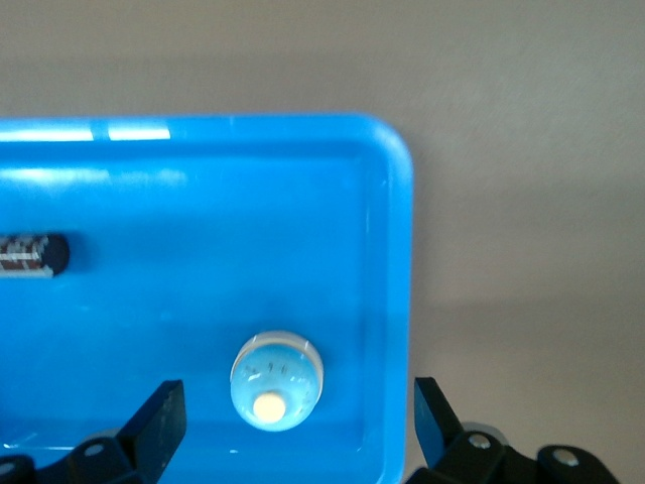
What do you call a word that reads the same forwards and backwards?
A palindrome

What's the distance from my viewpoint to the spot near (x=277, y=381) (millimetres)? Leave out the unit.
244

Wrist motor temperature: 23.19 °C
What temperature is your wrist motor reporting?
23.19 °C

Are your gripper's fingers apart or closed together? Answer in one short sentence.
My gripper's fingers are apart.

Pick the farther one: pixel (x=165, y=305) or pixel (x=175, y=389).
pixel (x=165, y=305)

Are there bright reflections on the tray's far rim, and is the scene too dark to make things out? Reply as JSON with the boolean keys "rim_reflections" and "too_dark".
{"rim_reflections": true, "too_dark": false}

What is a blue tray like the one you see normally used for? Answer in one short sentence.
It is used for holding or carrying things together.

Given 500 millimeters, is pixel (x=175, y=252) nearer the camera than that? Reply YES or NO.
YES

